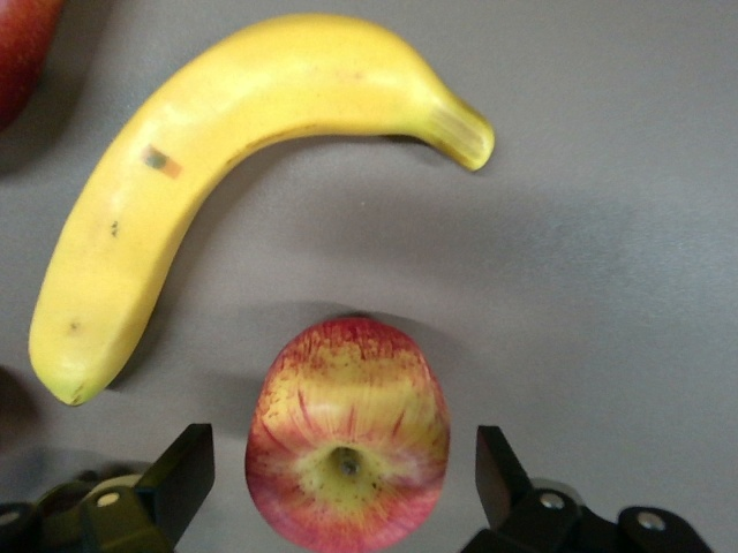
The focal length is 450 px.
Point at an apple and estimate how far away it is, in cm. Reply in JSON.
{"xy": [347, 448], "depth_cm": 13.8}
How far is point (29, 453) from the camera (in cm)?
19.7
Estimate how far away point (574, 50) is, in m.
0.168
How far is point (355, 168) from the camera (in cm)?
17.5
